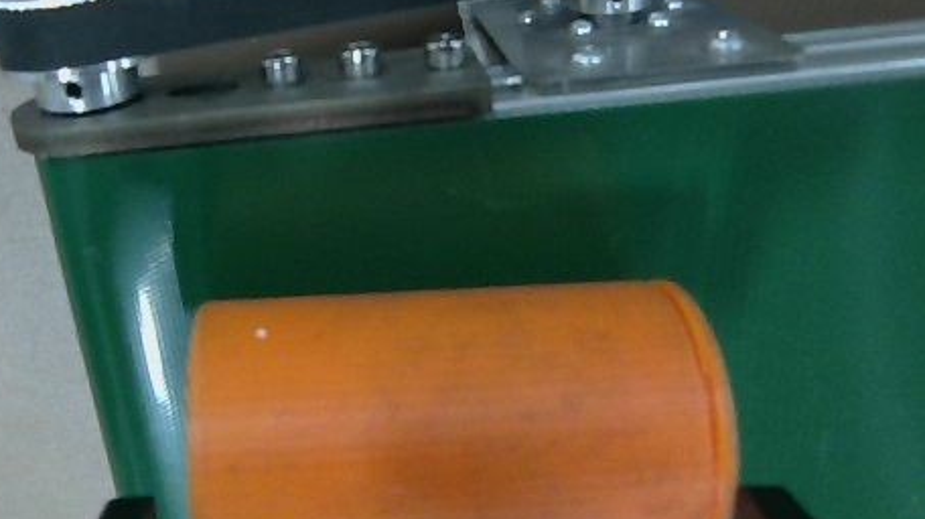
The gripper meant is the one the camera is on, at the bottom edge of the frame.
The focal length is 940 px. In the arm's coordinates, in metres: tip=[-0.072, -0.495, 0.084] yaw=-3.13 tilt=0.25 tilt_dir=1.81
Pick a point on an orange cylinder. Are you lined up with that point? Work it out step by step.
Orange cylinder: at (433, 434)
Where the gripper would land: (437, 513)
Gap right in the image ≈ -0.002 m
Gap up in the image ≈ 0.020 m
Image right, in the arm's axes = (cos(yaw), sin(yaw)) = (cos(-3.13), sin(-3.13)) = (-1.000, -0.012)
Image up, in the arm's axes = (-sin(yaw), cos(yaw)) = (0.012, -1.000)
Move = gap right × image right + gap up × image up = -0.002 × (-1.000, -0.012) + 0.020 × (0.012, -1.000) = (0.002, -0.020) m
Target = tip + move = (-0.072, -0.495) + (0.002, -0.020) = (-0.070, -0.515) m
Distance to move = √(0.002² + (-0.020)²) = 0.02010 m
Lined up (within 0.02 m)? 0.02010 ≥ 0.02, so no
